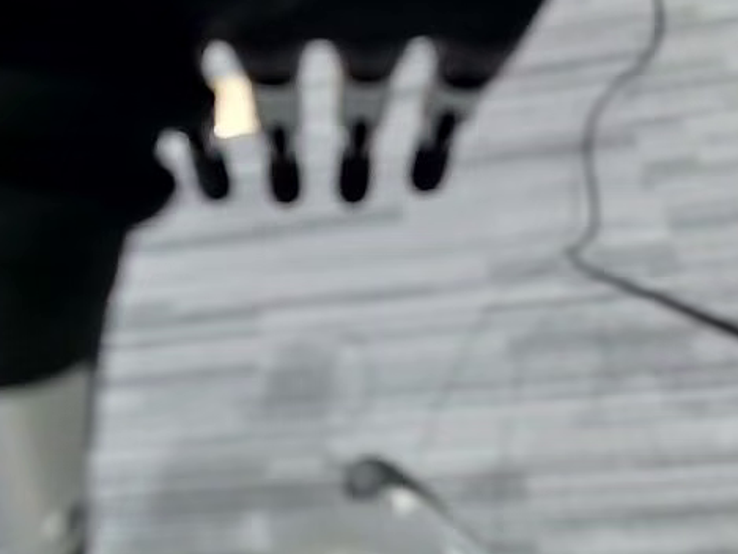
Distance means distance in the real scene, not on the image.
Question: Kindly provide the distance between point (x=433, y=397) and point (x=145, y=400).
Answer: approximately 15.7 inches

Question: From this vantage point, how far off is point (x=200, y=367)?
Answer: approximately 26.9 inches

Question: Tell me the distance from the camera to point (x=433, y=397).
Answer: approximately 25.8 inches

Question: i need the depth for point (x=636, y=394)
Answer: approximately 25.6 inches

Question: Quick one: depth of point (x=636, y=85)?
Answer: approximately 29.6 inches

